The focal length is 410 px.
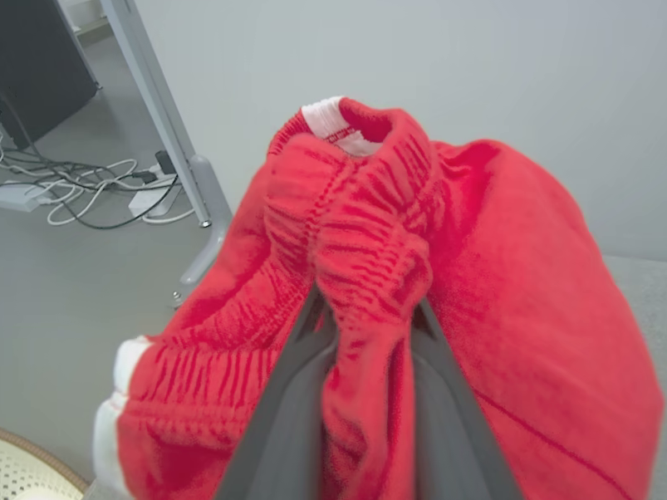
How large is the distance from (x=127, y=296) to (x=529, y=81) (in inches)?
32.64

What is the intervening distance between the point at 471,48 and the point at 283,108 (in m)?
0.278

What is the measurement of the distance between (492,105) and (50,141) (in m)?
1.646

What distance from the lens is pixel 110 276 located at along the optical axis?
0.937 m

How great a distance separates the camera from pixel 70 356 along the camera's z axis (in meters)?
0.789

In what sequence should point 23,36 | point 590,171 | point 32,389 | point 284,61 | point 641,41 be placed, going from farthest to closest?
point 23,36 → point 32,389 → point 284,61 → point 590,171 → point 641,41

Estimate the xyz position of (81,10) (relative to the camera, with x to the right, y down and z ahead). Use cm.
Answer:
(-149.3, -143.1, 253.1)

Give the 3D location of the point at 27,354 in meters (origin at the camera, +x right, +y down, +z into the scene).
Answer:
(-0.578, 0.199, 0.816)

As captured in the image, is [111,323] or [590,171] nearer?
[590,171]

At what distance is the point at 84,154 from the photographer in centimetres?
142.4

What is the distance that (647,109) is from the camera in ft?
1.325

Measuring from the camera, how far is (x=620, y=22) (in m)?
0.367

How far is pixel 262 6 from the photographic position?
1.694 feet

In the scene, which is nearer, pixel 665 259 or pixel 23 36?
pixel 665 259

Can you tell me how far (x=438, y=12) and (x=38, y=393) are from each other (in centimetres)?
86.5

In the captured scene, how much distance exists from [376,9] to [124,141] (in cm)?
123.9

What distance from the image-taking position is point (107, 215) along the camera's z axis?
1.118 m

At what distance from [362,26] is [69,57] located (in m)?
1.639

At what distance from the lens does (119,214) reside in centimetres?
110.7

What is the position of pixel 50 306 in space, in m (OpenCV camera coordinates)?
(-0.591, 0.118, 0.903)

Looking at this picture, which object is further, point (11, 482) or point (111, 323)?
point (111, 323)

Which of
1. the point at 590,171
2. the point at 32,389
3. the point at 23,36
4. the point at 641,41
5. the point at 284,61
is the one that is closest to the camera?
the point at 641,41

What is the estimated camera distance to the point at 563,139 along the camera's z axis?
1.518 ft
